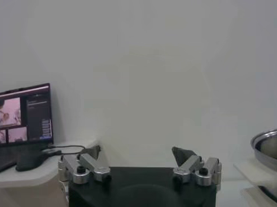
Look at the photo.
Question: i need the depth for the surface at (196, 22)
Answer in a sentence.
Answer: Measured from the camera, the surface at (196, 22) is 68.3 cm away.

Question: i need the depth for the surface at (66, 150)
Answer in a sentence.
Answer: Measured from the camera, the surface at (66, 150) is 63.1 cm away.

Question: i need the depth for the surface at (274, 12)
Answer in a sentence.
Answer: Measured from the camera, the surface at (274, 12) is 63.0 cm away.

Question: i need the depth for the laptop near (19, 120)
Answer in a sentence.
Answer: Measured from the camera, the laptop near (19, 120) is 80.2 cm away.

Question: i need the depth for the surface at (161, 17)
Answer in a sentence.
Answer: Measured from the camera, the surface at (161, 17) is 70.8 cm away.

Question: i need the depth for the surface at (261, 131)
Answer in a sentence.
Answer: Measured from the camera, the surface at (261, 131) is 64.8 cm away.

